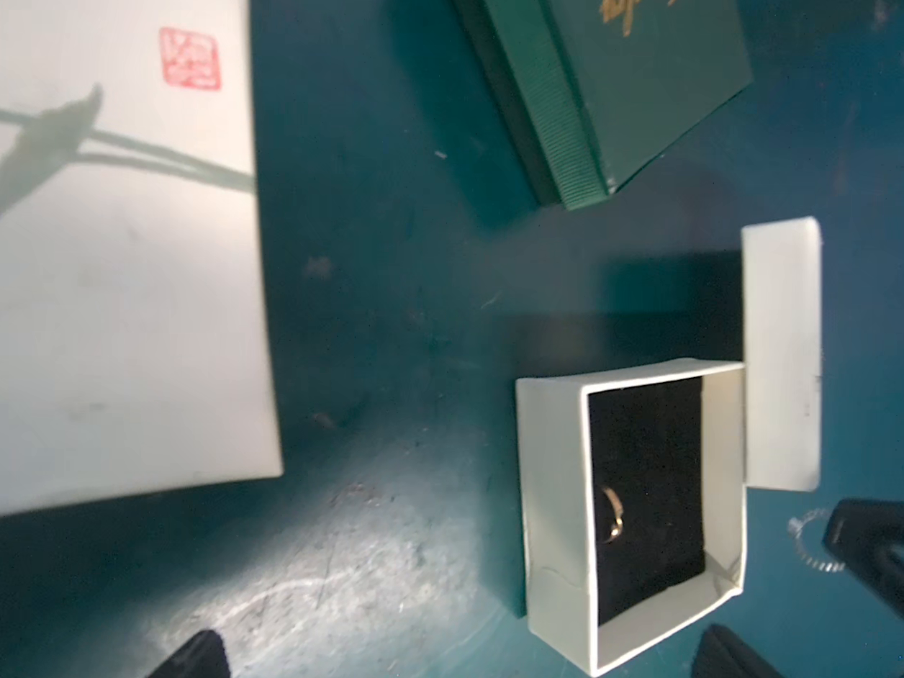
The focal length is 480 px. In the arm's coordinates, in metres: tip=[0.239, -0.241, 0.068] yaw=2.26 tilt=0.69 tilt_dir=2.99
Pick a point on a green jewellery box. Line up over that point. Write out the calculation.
Green jewellery box: pixel (622, 44)
Where the gripper would land: (364, 532)
Error right in the image ≈ 0.061 m
Error up in the image ≈ 0.130 m
Image right, in the arm's axes = (cos(yaw), sin(yaw)) = (cos(2.26), sin(2.26)) = (-0.636, 0.772)
Image up, in the arm's axes = (-sin(yaw), cos(yaw)) = (-0.772, -0.636)
Move = error right × image right + error up × image up = 0.061 × (-0.636, 0.772) + 0.130 × (-0.772, -0.636) = (-0.139, -0.036) m
Goal = tip + move = (0.239, -0.241) + (-0.139, -0.036) = (0.100, -0.277) m
Length of the move = √((-0.139)² + (-0.036)²) = 0.144 m
Lined up already (within 0.02 m)? 0.144 ≥ 0.02, so no
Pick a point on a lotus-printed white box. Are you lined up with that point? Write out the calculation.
Lotus-printed white box: pixel (2, 270)
Where the gripper would land: (364, 532)
Error right in the image ≈ -0.070 m
Error up in the image ≈ 0.063 m
Image right, in the arm's axes = (cos(yaw), sin(yaw)) = (cos(2.26), sin(2.26)) = (-0.636, 0.772)
Image up, in the arm's axes = (-sin(yaw), cos(yaw)) = (-0.772, -0.636)
Move = error right × image right + error up × image up = -0.070 × (-0.636, 0.772) + 0.063 × (-0.772, -0.636) = (-0.004, -0.094) m
Goal = tip + move = (0.239, -0.241) + (-0.004, -0.094) = (0.235, -0.335) m
Length of the move = √((-0.004)² + (-0.094)²) = 0.094 m
Lined up (within 0.02 m)? 0.094 ≥ 0.02, so no
